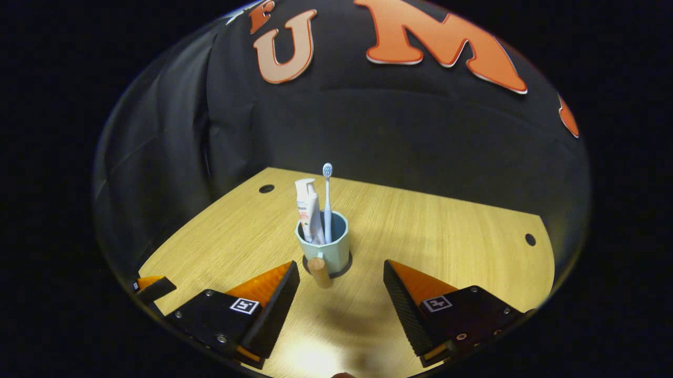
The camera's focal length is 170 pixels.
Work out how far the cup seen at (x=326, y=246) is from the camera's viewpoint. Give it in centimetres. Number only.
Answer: 20.5
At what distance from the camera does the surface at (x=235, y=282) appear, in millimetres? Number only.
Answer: 241
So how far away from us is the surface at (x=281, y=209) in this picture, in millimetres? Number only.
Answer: 434
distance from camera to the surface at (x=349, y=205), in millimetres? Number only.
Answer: 435
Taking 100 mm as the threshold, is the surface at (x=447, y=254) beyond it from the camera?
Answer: Yes.
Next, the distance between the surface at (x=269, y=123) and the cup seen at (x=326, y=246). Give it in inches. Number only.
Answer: 19.9
